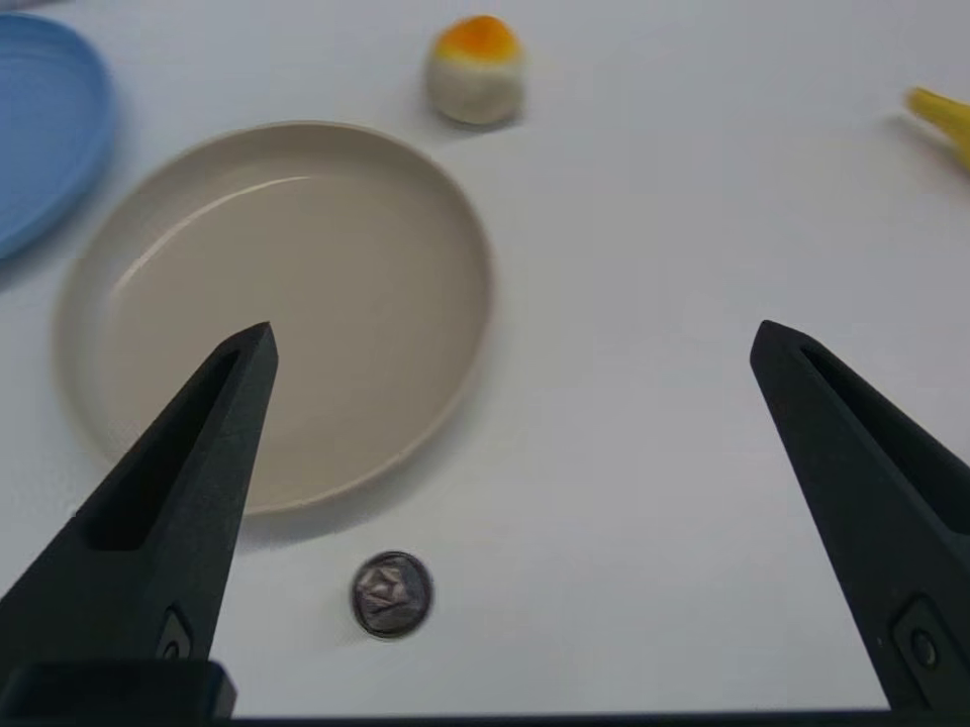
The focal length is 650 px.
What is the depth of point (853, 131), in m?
0.369
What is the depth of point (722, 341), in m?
0.319
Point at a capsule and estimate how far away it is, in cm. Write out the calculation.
Position in the image: (390, 595)
Opposite edges: (391, 551), (391, 639)
Size in the image = 639 - 551 = 88 px
Actual size ≈ 3.5 cm
Distance = focal length × actual size / size in the image = 650 × 3.5 / 88 = 25.9 cm
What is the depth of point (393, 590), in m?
0.273
